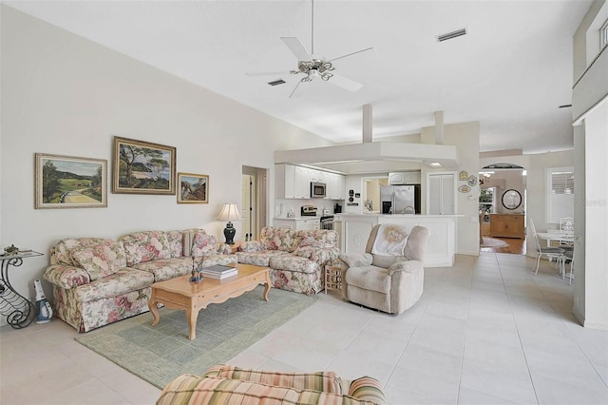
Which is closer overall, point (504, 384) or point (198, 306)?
point (504, 384)

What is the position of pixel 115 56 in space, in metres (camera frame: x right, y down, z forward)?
(-2.52, -1.95, 3.91)

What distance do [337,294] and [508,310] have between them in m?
2.12

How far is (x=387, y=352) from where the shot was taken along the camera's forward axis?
2.57 metres

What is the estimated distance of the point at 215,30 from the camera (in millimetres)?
3434

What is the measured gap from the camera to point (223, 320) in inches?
126

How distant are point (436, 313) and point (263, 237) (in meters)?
2.99

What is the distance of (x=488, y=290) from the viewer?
439cm

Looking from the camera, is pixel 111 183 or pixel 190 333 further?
pixel 111 183

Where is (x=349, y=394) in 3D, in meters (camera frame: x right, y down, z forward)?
(0.14, 0.61, 0.94)

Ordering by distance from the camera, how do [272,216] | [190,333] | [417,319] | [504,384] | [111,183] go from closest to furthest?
[504,384], [190,333], [417,319], [111,183], [272,216]

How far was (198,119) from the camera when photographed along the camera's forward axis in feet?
16.6

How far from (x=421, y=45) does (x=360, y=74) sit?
1068mm

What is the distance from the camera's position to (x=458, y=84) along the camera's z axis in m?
4.84

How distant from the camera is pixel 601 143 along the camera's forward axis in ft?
9.91

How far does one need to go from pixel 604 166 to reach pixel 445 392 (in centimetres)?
286

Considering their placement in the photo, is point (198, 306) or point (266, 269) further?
point (266, 269)

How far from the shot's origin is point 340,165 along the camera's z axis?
884cm

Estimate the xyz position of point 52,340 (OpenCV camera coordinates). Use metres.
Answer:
(-2.36, 1.30, 2.75)

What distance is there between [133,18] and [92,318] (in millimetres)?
3209

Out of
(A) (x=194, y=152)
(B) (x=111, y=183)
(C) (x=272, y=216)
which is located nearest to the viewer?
(B) (x=111, y=183)

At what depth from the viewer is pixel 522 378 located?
7.18 ft

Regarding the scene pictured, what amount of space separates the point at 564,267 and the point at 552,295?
1.68 meters
